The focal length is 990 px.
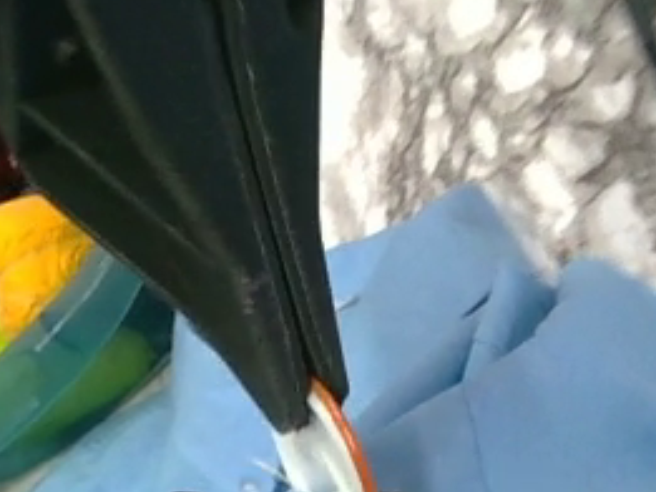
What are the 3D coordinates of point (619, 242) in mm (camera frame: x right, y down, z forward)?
(100, -1, 342)

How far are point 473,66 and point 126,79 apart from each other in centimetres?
28.6

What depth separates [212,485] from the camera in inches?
14.43

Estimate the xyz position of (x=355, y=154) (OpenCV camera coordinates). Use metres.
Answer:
(0.012, -0.038, 0.431)

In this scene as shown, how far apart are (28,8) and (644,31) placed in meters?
0.27

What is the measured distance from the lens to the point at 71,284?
358 millimetres

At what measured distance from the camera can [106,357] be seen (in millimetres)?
390

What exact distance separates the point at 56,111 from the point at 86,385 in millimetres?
231

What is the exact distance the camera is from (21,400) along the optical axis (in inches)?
14.36

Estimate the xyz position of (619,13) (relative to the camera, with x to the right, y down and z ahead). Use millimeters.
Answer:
(110, -87, 388)

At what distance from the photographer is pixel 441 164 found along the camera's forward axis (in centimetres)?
40.2

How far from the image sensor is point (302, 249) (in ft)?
0.58

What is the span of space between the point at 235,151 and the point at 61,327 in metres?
0.21

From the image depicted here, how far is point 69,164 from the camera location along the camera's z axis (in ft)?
0.66

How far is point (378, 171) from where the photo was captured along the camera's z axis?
420 mm

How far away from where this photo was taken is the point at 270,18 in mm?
158

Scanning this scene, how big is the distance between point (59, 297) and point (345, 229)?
0.12 meters

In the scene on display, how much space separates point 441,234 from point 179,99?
0.19 metres
